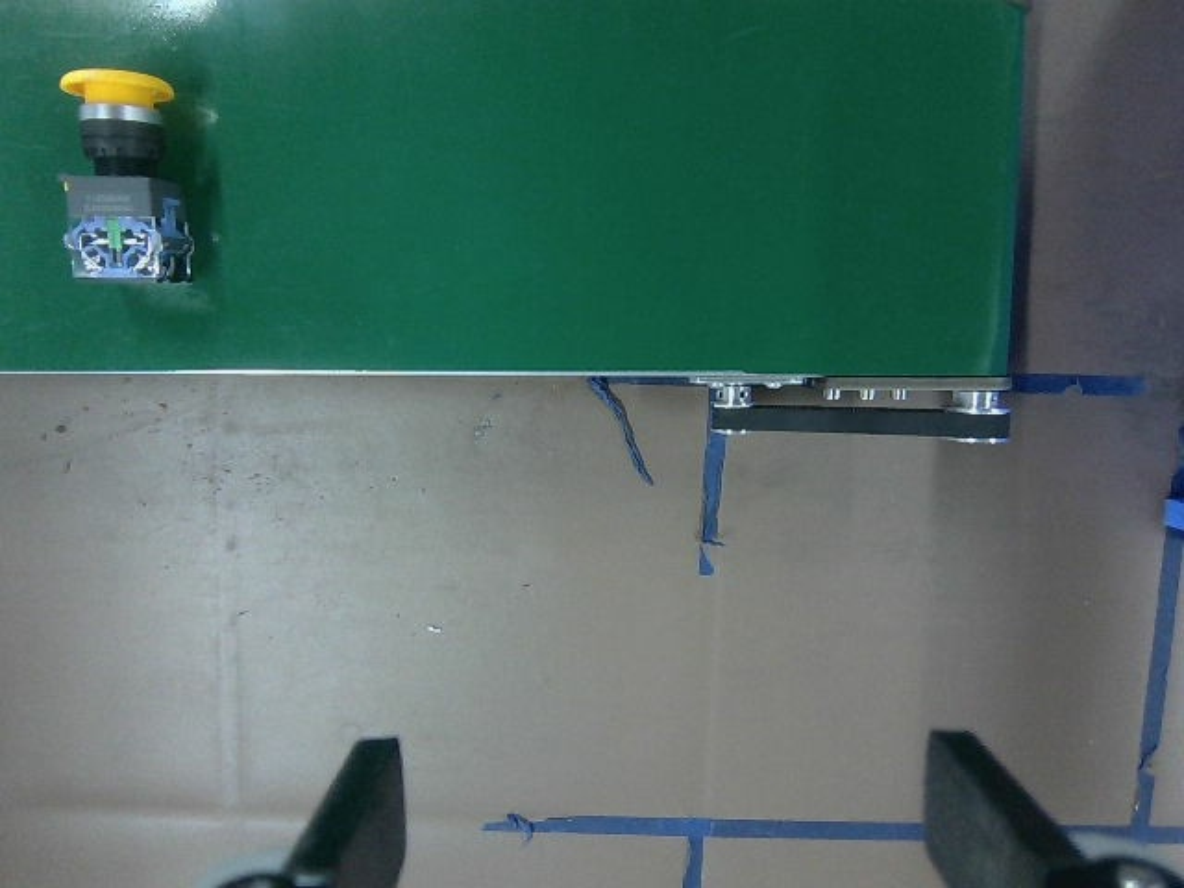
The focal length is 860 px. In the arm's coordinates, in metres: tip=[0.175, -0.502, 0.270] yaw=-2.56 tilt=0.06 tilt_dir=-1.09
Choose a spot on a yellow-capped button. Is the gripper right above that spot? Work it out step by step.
Yellow-capped button: pixel (97, 84)
Going straight down, the gripper lands at: (618, 528)
Gap right in the picture ~ -0.199 m
Gap up in the picture ~ 0.191 m
Picture right, in the arm's axes = (cos(yaw), sin(yaw)) = (cos(-2.56), sin(-2.56)) = (-0.836, -0.549)
Picture up, in the arm's axes = (-sin(yaw), cos(yaw)) = (0.549, -0.836)
Move = gap right * picture right + gap up * picture up = -0.199 * (-0.836, -0.549) + 0.191 * (0.549, -0.836) = (0.271, -0.050) m
Goal = tip + move = (0.175, -0.502) + (0.271, -0.050) = (0.446, -0.552) m
Distance to move = sqrt(0.271**2 + (-0.050)**2) = 0.276 m
Lined up (within 0.02 m)? 0.276 >= 0.02, so no
